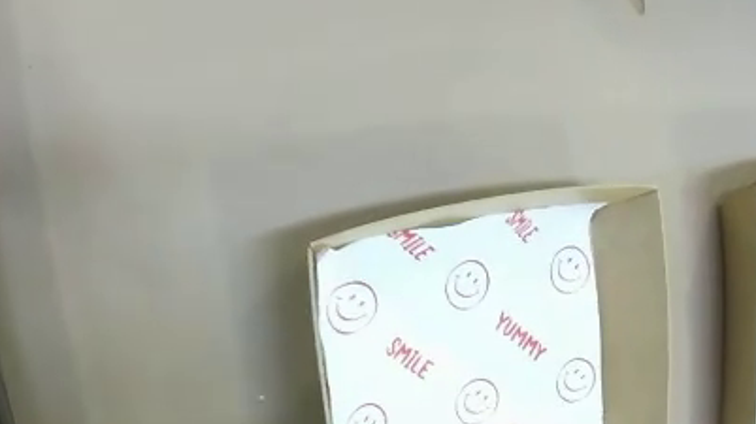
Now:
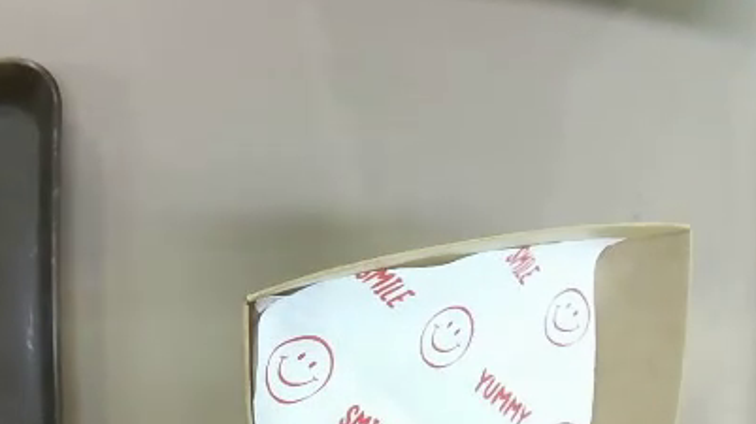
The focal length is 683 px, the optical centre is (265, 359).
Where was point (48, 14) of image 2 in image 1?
out of view
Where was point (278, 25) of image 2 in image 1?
out of view
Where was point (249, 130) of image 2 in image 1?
out of view
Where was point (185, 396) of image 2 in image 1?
[169, 133]
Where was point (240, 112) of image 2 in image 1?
out of view
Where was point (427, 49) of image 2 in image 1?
out of view
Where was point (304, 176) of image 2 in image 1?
out of view
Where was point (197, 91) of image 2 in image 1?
out of view
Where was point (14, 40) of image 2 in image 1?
out of view
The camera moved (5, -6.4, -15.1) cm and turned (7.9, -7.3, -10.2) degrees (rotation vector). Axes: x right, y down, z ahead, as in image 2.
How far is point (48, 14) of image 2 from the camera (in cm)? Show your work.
Same point in image 1: out of view, so can't triangulate
Estimated depth ≈ 33.9 cm
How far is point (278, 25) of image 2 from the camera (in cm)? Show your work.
Same point in image 1: out of view, so can't triangulate
Estimated depth ≈ 34.5 cm
